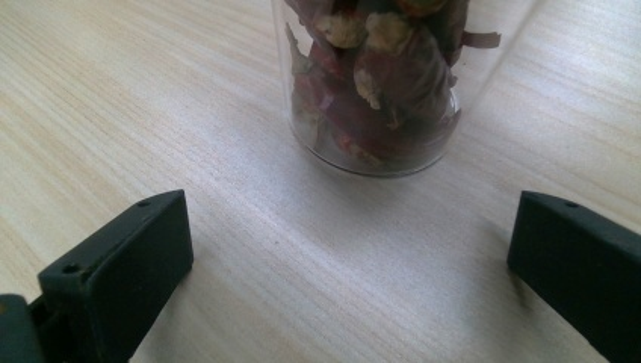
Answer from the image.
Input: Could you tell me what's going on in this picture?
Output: A clear container of dark red dried pods stands on a pale wood-grain surface, with two black gripper fingers in the lower corners.
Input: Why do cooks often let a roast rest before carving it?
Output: So it keeps its juices
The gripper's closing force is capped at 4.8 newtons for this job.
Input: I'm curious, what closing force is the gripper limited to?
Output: 4.8 newtons
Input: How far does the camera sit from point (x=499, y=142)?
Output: 0.116 m
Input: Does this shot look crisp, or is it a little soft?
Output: A little soft and grainy
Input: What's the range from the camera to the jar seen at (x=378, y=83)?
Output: 0.076 m
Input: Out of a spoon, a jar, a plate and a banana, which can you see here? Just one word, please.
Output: Jar
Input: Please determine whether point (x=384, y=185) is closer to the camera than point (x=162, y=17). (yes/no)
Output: yes
